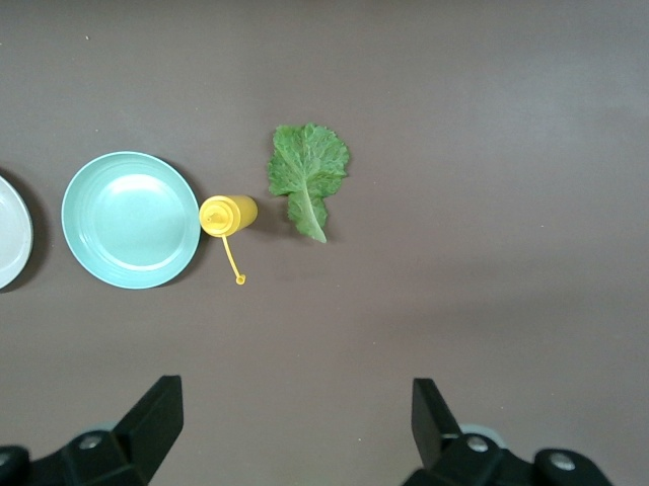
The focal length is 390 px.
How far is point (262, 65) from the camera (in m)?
0.554
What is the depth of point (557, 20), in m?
0.553
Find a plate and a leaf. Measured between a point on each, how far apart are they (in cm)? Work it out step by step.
Plate: at (129, 212), depth ~ 57.5 cm
Leaf: at (309, 159), depth ~ 55.9 cm
Offset across the image ~ 27.7 cm
Depth offset = 57.5 - 55.9 = 1.6 cm
Straight-line distance = sqrt(offset across the image**2 + depth offset**2) = sqrt(27.7**2 + 1.6**2) = 27.7 cm
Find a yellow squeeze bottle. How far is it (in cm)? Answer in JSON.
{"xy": [224, 215], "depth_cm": 43.4}
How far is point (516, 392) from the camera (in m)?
0.636
